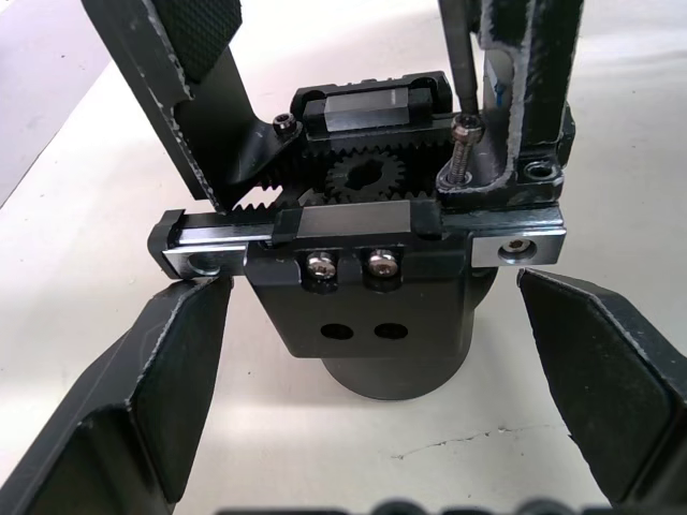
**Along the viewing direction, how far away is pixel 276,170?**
9.4cm.

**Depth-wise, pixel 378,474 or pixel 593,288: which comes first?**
Pixel 593,288.

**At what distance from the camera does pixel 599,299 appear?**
7.4cm.

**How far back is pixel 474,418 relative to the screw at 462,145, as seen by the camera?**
3.4cm.

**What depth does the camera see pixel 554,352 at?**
8.6cm.

